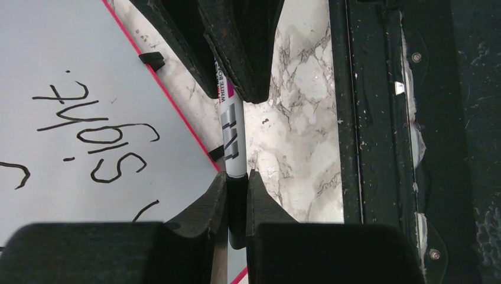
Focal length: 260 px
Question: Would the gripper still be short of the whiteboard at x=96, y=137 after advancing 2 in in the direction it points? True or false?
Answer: True

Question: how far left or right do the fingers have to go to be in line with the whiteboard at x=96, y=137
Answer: From here, 147 mm left.

